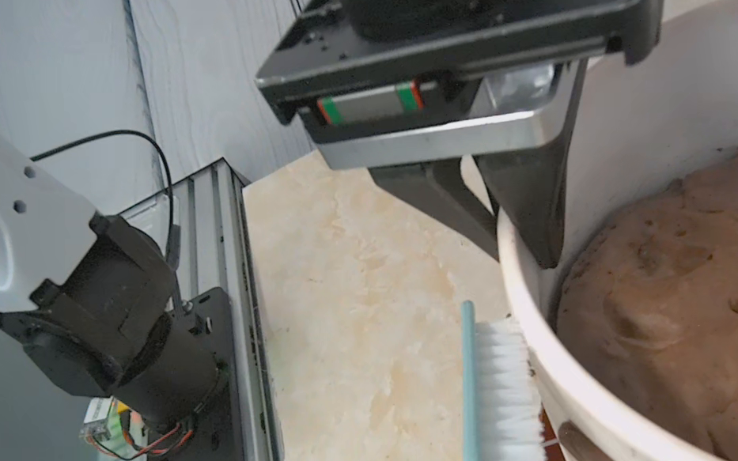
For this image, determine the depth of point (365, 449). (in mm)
332 mm
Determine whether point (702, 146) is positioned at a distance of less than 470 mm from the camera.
Yes
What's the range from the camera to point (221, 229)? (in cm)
56.7 cm
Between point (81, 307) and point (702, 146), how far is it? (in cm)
33.3 cm
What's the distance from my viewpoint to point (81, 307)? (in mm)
330 mm
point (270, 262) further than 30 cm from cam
Yes
